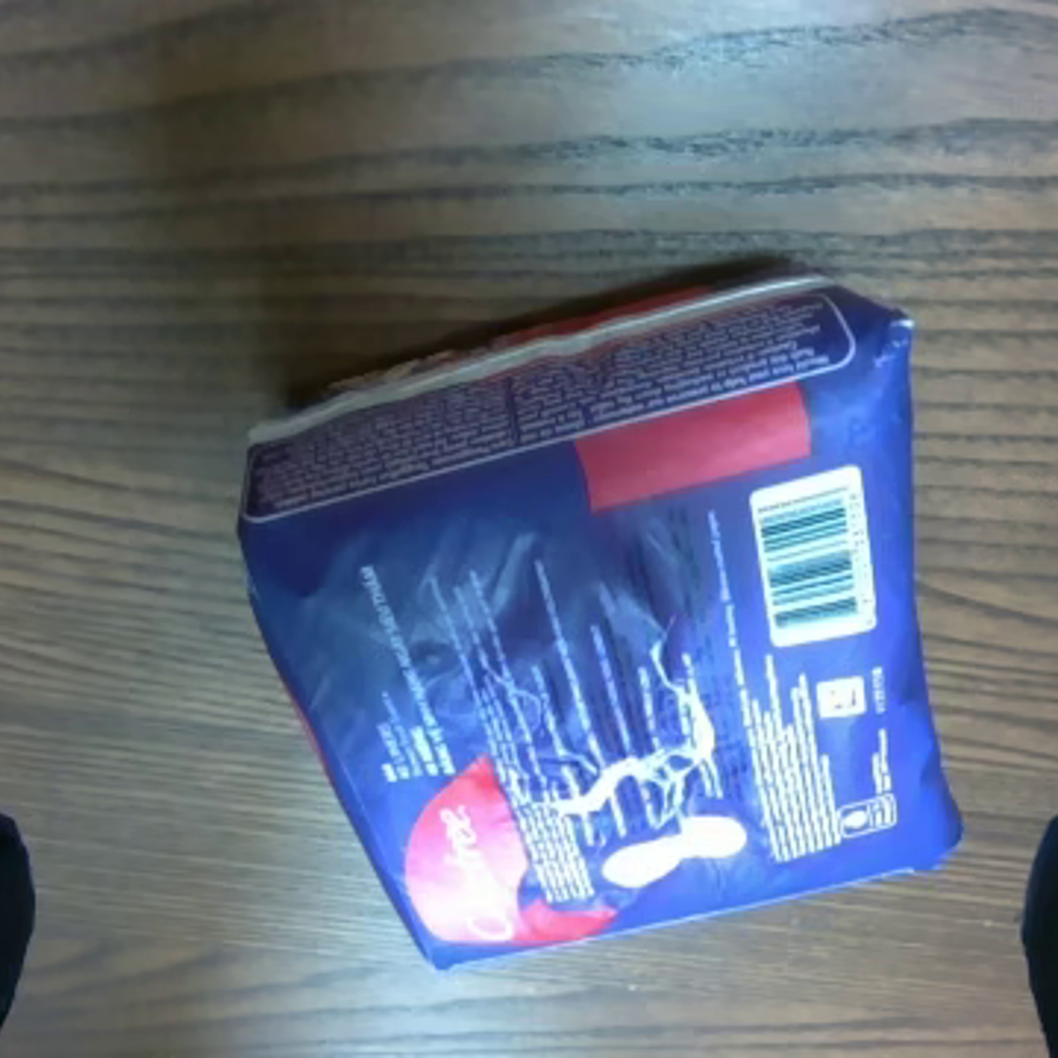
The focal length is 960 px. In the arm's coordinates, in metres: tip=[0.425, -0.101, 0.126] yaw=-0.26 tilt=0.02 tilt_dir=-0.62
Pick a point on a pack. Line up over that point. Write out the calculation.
Pack: at (574, 527)
Spot straight below the gripper: (494, 536)
Gap right in the picture: about 0.014 m
Gap up in the picture: about 0.003 m
Picture right, in the arm's axes = (cos(yaw), sin(yaw)) = (cos(-0.26), sin(-0.26)) = (0.966, -0.257)
Picture up, in the arm's axes = (-sin(yaw), cos(yaw)) = (0.257, 0.966)
Move = gap right * picture right + gap up * picture up = 0.014 * (0.966, -0.257) + 0.003 * (0.257, 0.966) = (0.014, -0.001) m
Goal = tip + move = (0.425, -0.101) + (0.014, -0.001) = (0.439, -0.102) m
Length of the move = sqrt(0.014^2 + (-0.001)^2) = 0.014 m
Lined up already (within 0.02 m)? 0.014 < 0.02, so yes
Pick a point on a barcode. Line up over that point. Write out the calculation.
Barcode: at (809, 512)
Spot straight below the gripper: (494, 536)
Gap right in the picture: about 0.053 m
Gap up in the picture: about 0.005 m
Picture right, in the arm's axes = (cos(yaw), sin(yaw)) = (cos(-0.26), sin(-0.26)) = (0.966, -0.257)
Picture up, in the arm's axes = (-sin(yaw), cos(yaw)) = (0.257, 0.966)
Move = gap right * picture right + gap up * picture up = 0.053 * (0.966, -0.257) + 0.005 * (0.257, 0.966) = (0.052, -0.009) m
Goal = tip + move = (0.425, -0.101) + (0.052, -0.009) = (0.477, -0.110) m
Length of the move = sqrt(0.052^2 + (-0.009)^2) = 0.053 m
Lined up already (within 0.02 m)? 0.053 >= 0.02, so no
